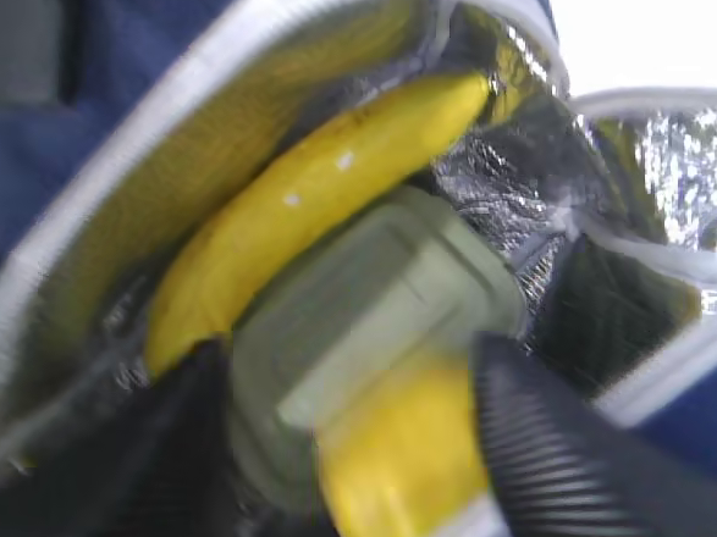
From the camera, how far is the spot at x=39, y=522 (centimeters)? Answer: Around 6.3 centimeters.
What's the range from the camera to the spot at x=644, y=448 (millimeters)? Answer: Depth: 80 millimeters.
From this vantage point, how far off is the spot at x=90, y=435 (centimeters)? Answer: 8.3 centimeters from the camera.
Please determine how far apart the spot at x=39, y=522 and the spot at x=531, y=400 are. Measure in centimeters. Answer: Approximately 6.7 centimeters.
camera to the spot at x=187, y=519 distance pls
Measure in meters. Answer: The spot at x=187, y=519 sits about 0.098 meters away.
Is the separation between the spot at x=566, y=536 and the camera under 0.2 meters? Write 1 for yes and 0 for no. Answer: 1
